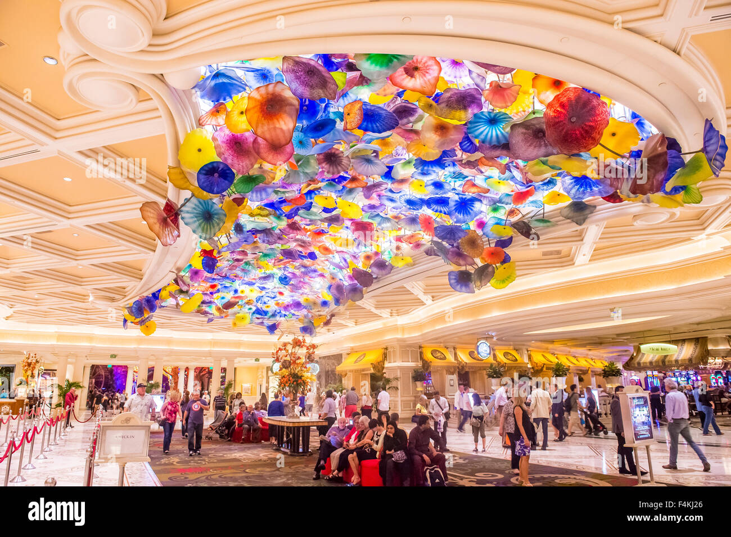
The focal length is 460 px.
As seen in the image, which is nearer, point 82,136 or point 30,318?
point 82,136

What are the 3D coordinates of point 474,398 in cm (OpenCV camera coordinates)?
(279, 334, 1185)

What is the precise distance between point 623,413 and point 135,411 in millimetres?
9091

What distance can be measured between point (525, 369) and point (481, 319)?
752cm

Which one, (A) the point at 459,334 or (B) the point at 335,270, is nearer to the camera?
(B) the point at 335,270

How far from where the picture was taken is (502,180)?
510cm

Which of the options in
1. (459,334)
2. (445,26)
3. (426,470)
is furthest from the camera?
(459,334)

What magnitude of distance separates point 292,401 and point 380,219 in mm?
6228

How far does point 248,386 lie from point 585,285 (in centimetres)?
2314

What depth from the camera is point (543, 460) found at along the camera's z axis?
28.5 feet

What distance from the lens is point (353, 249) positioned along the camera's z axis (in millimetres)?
7770

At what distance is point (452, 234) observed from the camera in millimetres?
5703

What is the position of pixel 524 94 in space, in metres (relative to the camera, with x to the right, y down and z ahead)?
(1.27, -1.38, 3.69)

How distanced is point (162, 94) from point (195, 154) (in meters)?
0.57

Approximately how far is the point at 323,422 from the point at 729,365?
1822 centimetres

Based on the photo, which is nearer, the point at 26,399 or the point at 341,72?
the point at 341,72

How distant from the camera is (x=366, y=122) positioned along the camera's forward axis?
151 inches

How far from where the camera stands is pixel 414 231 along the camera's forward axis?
6531mm

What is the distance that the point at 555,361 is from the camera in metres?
21.1

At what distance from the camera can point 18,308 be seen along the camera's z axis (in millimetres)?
15430

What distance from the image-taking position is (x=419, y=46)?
9.32 feet

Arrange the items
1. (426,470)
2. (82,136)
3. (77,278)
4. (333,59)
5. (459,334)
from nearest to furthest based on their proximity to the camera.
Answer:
(333,59) → (82,136) → (426,470) → (77,278) → (459,334)

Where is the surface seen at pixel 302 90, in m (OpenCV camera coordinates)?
(-0.45, -1.26, 3.27)
